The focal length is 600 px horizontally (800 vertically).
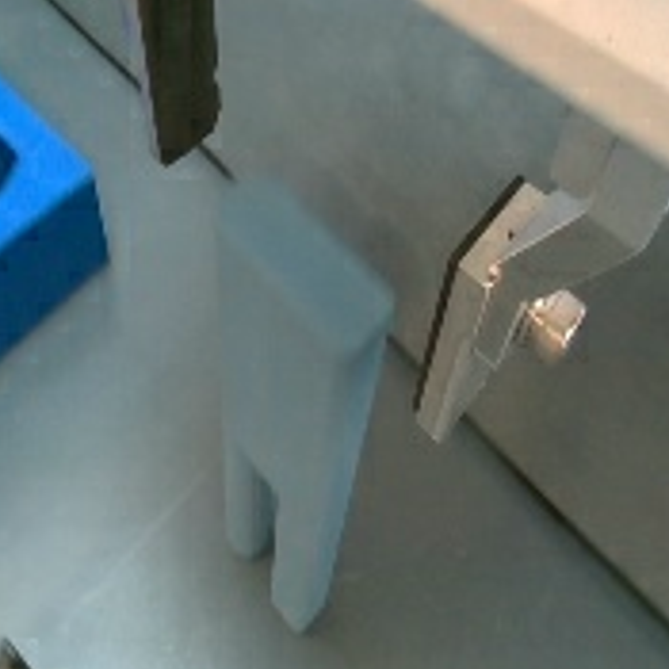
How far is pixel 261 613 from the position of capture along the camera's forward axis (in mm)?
257

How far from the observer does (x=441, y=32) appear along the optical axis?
31.9cm

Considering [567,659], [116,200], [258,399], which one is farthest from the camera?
[116,200]

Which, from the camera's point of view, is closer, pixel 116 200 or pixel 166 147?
pixel 166 147

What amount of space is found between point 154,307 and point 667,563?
0.27 meters

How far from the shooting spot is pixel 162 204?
36.7cm

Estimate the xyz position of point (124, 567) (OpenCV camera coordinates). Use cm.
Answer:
(-9.5, 7.9, 25.8)

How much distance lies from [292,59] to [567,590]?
0.26 meters

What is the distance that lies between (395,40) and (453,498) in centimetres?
18.4

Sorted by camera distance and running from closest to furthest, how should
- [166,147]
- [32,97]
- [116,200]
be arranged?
[166,147] < [116,200] < [32,97]

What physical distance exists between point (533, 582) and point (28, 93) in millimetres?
393

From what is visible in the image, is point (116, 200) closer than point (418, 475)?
No

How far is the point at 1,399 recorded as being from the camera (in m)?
0.29

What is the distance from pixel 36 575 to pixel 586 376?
0.850 feet

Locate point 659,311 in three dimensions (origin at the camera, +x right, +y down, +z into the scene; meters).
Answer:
(0.141, -0.007, 0.275)

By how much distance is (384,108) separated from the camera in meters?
0.33

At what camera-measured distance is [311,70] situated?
35.2 cm

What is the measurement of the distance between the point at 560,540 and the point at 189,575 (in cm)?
17.5

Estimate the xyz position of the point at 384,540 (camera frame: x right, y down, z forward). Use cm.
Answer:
(2.3, 7.3, 28.1)

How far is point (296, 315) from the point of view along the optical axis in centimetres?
14.5

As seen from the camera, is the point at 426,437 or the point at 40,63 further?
the point at 40,63

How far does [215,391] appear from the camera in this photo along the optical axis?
308 mm

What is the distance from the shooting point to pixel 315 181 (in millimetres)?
350
